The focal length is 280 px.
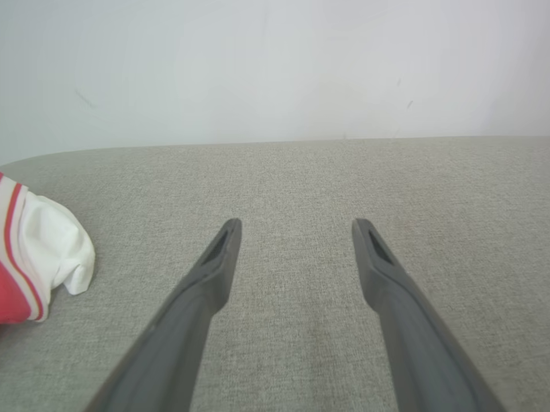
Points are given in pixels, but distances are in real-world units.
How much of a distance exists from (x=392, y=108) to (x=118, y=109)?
0.475m

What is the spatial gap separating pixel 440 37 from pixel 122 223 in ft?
1.706

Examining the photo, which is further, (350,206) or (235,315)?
(350,206)

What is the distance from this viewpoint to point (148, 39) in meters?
0.414

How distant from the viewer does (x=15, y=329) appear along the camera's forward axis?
162 millimetres

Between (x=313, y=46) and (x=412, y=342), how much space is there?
0.462m

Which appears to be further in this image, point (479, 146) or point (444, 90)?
point (444, 90)

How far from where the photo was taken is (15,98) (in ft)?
1.497

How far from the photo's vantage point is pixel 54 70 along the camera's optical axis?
1.423 feet

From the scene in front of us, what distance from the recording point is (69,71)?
43.6 centimetres

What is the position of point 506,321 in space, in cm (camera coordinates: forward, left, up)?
(15.1, -13.4, -6.7)

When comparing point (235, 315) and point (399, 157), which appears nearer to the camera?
point (235, 315)

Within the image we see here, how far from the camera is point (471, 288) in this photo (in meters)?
0.168

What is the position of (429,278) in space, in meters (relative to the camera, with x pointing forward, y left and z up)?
(0.174, -0.099, -0.047)

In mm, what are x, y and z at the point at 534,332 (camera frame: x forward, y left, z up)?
(146, -147, -72)

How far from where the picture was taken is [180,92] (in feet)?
1.520

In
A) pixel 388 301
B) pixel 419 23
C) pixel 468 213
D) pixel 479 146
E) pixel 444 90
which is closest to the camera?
pixel 388 301

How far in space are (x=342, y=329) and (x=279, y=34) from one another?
1.384ft

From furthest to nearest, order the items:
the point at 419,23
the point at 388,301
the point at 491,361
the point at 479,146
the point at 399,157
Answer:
the point at 419,23 > the point at 479,146 > the point at 399,157 > the point at 491,361 > the point at 388,301

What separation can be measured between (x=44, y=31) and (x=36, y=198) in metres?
0.366

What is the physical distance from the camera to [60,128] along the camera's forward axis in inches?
19.29

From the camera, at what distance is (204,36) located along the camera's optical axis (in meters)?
0.414

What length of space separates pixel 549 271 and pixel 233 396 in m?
0.215
